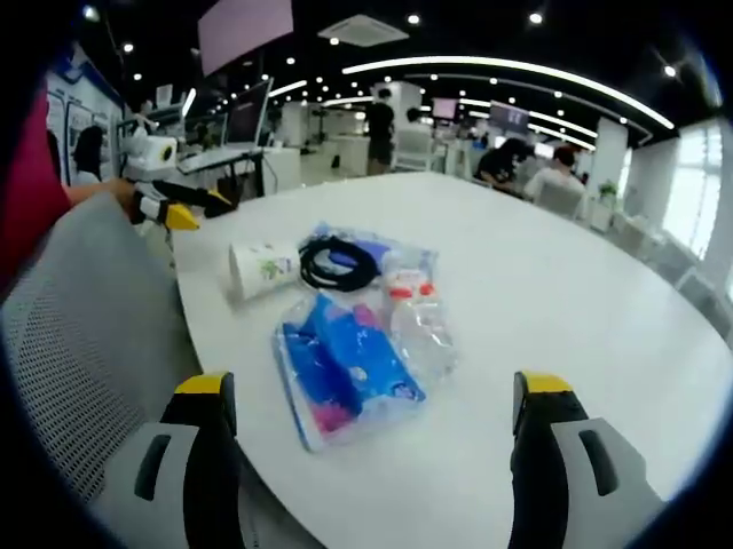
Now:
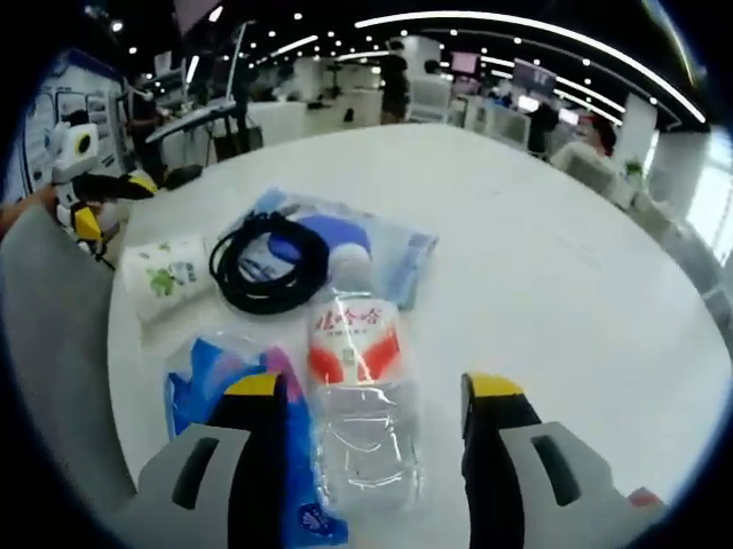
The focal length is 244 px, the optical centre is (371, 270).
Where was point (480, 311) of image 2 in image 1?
[469, 290]
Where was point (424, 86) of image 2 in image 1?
[408, 135]
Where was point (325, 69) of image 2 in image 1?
[312, 114]
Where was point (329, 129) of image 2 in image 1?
[318, 176]
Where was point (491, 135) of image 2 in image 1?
[474, 178]
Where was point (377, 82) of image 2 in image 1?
[360, 128]
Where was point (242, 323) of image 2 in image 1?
hidden
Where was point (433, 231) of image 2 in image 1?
[435, 248]
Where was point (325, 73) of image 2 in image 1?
[312, 119]
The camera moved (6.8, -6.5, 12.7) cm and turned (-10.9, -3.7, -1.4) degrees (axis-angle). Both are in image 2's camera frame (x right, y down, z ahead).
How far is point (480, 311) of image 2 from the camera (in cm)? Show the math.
Match in image 1: (469, 290)
Lens distortion: too large to triangulate
Depth ~ 19.3 cm
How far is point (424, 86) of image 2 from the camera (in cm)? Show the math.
Match in image 1: (408, 135)
Lens distortion: too large to triangulate
Depth ~ 213.2 cm
